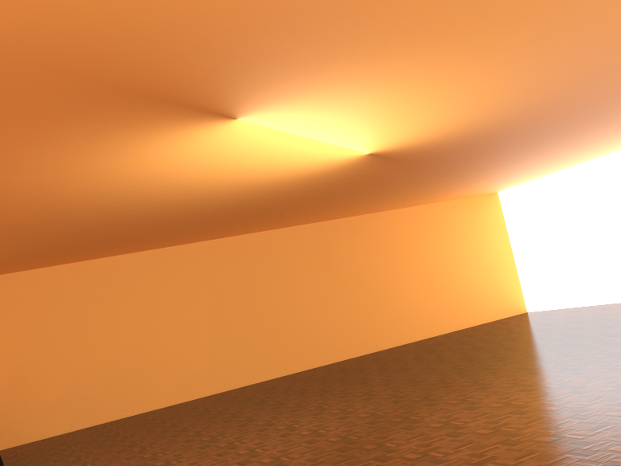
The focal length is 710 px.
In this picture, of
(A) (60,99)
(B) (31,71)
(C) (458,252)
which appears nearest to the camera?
(B) (31,71)

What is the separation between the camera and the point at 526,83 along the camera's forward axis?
12.8ft

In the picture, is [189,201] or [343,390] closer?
[189,201]

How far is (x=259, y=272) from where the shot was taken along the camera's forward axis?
8340 millimetres

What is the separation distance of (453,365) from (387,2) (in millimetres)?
4278

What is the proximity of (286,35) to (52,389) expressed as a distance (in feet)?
19.3

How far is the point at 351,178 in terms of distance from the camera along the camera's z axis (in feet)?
19.2

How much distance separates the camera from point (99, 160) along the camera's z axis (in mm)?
3569

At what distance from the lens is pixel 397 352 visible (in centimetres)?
814

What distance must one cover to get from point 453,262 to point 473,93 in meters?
5.80

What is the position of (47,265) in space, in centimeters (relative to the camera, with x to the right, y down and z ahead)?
(-272, 34, 729)

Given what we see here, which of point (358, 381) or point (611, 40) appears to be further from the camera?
point (358, 381)

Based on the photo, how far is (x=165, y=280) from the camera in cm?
788

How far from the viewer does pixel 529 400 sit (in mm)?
3965

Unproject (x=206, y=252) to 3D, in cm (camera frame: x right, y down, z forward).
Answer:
(-120, 22, 813)

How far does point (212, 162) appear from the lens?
4182mm

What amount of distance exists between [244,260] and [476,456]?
5.50 meters

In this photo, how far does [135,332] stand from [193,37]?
583 centimetres

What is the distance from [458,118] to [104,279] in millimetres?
4650

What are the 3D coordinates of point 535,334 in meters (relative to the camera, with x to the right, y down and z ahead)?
(2.23, 1.00, 7.03)

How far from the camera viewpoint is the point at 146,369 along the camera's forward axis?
7.64 m

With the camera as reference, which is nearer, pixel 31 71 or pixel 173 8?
pixel 173 8

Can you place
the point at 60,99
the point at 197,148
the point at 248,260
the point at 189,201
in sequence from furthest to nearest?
the point at 248,260 → the point at 189,201 → the point at 197,148 → the point at 60,99
